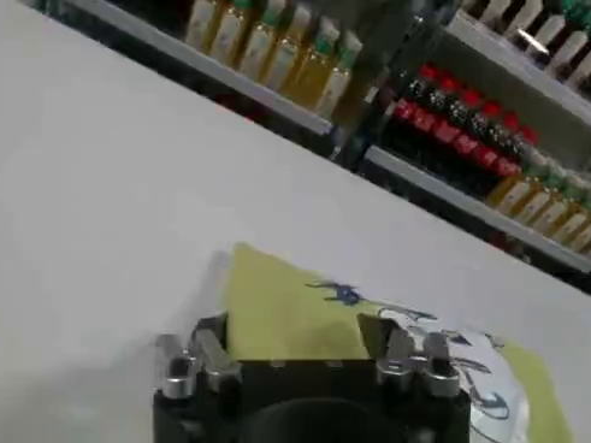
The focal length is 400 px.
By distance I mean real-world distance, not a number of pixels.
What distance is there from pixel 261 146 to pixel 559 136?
1.384 metres

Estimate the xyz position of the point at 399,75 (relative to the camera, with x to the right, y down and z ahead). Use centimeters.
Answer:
(23.1, -32.9, 91.0)

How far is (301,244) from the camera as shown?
1.123 feet

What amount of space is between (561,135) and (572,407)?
53.52 inches

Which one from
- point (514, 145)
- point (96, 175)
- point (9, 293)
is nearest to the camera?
point (9, 293)

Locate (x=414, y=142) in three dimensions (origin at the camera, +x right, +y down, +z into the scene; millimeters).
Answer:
(325, -216, 1111)

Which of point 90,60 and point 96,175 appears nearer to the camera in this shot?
point 96,175

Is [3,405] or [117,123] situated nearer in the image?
[3,405]

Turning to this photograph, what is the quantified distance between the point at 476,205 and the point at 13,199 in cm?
116.8

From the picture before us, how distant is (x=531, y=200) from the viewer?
1.192m

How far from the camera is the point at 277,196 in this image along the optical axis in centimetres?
39.3

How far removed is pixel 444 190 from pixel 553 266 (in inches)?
25.12

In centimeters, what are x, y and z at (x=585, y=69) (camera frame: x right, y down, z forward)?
(73.8, -38.8, 105.3)

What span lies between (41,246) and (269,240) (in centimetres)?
16.5

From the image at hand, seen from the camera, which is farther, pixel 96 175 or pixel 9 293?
pixel 96 175

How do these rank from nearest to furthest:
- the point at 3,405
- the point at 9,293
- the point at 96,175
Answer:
the point at 3,405, the point at 9,293, the point at 96,175

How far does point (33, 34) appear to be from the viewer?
0.400 m

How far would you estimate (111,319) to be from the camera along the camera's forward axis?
0.189 metres

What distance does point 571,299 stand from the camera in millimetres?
643

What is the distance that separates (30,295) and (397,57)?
0.887 m

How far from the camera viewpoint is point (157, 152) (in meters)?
0.340

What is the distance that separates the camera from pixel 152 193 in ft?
0.952

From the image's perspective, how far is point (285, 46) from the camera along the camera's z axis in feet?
3.172
